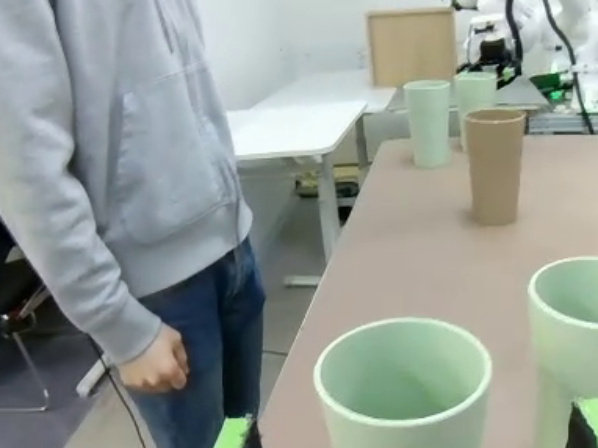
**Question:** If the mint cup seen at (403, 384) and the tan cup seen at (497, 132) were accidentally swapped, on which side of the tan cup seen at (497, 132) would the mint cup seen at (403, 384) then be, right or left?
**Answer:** right

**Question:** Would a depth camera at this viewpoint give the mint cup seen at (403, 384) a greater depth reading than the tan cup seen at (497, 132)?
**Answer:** no

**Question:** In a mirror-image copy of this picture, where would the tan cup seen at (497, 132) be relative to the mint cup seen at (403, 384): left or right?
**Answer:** left

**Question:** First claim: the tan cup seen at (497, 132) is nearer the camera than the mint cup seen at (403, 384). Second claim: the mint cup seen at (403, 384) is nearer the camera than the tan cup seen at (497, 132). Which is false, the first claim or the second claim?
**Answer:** the first claim

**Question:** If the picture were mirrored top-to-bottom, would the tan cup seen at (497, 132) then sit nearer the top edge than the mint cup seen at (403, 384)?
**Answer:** no

